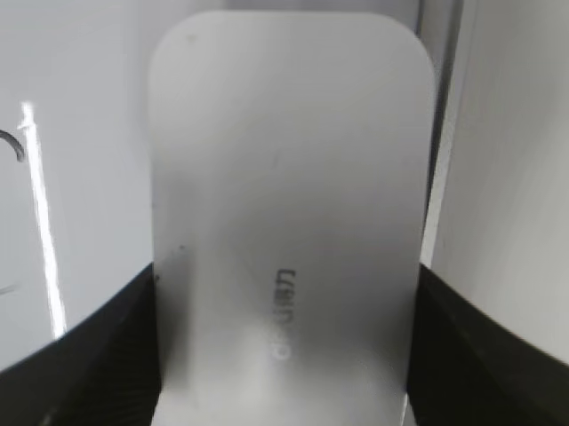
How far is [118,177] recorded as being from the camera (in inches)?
6.84

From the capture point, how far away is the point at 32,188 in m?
0.178

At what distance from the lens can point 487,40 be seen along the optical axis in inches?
5.97

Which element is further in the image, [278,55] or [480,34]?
[480,34]

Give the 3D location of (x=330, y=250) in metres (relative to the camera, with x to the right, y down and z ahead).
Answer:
(0.010, 0.012, 0.099)

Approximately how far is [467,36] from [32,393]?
6.19 inches

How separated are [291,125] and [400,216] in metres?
0.032

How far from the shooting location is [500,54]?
0.153 metres

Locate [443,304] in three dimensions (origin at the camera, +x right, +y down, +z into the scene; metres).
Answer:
(0.033, 0.023, 0.091)

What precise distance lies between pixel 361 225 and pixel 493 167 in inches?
3.58

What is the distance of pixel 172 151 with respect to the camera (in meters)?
0.096

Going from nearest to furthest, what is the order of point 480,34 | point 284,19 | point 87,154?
point 284,19 < point 480,34 < point 87,154

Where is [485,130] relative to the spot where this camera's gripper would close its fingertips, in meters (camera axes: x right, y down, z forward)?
(0.074, -0.050, 0.039)

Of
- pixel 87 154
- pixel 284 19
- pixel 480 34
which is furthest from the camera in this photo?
pixel 87 154

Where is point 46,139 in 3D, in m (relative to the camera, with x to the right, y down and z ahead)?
(-0.094, -0.022, 0.172)

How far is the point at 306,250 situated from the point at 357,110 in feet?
0.109

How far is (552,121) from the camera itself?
15.7cm

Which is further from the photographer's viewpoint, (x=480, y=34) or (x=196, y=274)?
(x=480, y=34)

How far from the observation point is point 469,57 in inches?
6.05

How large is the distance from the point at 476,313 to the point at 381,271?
0.83 inches

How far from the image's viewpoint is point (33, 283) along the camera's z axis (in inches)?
7.53

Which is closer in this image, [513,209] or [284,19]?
[284,19]

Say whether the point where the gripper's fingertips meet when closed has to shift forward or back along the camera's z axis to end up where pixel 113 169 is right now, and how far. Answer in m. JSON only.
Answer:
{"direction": "forward", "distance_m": 0.052}

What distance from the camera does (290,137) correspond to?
0.095 meters

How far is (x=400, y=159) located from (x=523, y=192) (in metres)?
0.095

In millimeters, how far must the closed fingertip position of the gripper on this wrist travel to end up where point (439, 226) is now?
82

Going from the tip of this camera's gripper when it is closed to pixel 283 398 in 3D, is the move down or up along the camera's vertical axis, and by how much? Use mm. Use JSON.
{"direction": "down", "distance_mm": 24}
